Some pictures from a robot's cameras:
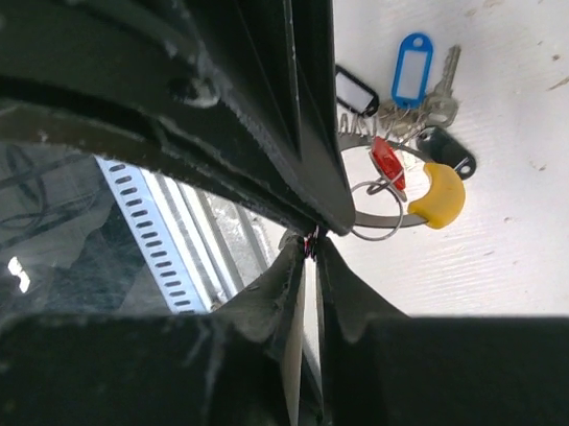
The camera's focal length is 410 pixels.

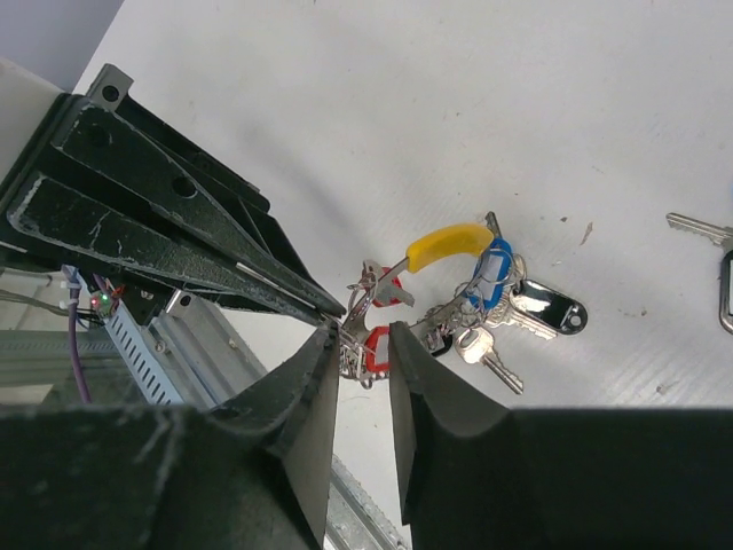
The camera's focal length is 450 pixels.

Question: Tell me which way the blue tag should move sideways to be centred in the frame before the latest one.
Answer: Left.

